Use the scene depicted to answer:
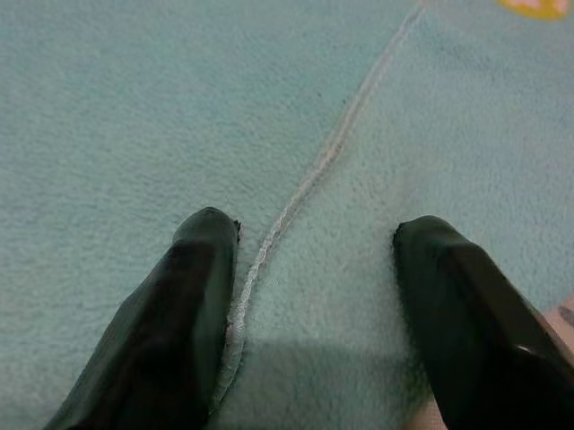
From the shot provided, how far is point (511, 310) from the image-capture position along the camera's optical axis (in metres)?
0.062

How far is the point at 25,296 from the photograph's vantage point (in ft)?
0.279

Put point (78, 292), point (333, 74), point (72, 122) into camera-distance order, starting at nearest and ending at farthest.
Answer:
1. point (78, 292)
2. point (72, 122)
3. point (333, 74)

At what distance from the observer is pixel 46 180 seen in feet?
0.325

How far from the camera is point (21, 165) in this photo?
0.331 feet

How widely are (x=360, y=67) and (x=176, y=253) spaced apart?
9.9 centimetres

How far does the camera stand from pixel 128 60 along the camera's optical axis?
121 millimetres

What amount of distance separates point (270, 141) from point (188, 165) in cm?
2.6

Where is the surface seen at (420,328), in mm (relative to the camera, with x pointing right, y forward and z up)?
(29, 81, -25)

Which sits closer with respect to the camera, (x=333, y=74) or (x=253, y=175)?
(x=253, y=175)

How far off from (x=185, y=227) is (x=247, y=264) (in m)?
0.019

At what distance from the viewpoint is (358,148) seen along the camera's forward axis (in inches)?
4.51

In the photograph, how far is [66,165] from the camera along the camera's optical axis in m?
0.102

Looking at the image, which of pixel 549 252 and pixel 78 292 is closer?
pixel 78 292

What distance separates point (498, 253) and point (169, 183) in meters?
0.100

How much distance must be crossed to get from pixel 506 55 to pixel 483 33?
1.4 centimetres

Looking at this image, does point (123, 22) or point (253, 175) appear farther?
point (123, 22)

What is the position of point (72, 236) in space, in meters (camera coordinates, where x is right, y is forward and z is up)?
(-0.055, 0.093, -0.006)

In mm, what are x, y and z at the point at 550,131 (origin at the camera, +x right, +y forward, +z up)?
(97, 136, 30)

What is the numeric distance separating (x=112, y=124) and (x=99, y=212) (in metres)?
0.030

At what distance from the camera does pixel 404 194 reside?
0.359 feet

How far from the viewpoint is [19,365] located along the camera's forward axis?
0.078 meters

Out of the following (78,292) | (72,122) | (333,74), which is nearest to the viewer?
(78,292)
